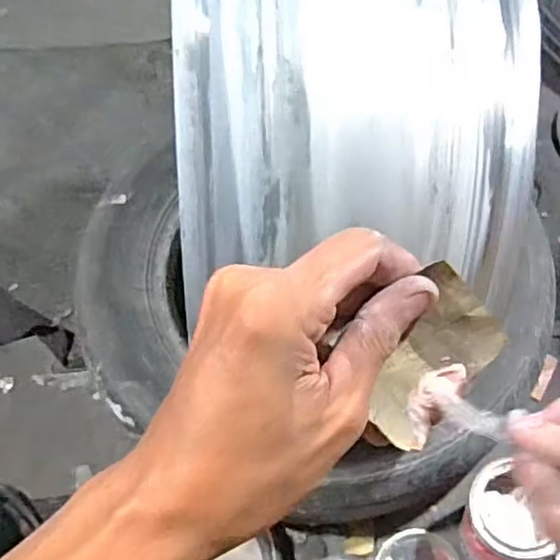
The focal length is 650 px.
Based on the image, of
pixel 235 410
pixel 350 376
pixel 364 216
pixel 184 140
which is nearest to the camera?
pixel 235 410

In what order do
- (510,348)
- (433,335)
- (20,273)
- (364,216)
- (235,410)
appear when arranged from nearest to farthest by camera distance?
(235,410)
(433,335)
(364,216)
(510,348)
(20,273)

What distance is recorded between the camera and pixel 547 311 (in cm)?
67.4

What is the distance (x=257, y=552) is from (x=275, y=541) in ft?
0.085

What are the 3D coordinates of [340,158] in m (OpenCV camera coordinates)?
(0.040, -0.076, 0.417)

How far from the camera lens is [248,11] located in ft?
1.289

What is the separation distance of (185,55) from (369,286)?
0.191 metres

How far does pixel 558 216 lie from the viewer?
0.893 m

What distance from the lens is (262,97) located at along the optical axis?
1.285 feet

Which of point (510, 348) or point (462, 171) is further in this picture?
point (510, 348)

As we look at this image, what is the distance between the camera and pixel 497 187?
0.408m

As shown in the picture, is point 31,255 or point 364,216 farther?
point 31,255

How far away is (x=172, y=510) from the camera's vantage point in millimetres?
211

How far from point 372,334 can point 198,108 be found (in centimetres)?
19.8

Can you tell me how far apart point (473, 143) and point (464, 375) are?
189 millimetres

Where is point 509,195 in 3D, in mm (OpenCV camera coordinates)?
(147, -54, 401)

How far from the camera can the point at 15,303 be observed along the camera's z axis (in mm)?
943

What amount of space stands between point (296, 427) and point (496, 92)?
27.9cm

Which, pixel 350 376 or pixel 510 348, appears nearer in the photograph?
pixel 350 376

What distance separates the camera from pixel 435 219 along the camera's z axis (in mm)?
416

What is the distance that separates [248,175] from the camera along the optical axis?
0.395m

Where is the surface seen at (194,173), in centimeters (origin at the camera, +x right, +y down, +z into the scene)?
(-4.6, -5.9, 38.0)

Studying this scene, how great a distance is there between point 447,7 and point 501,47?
0.042m
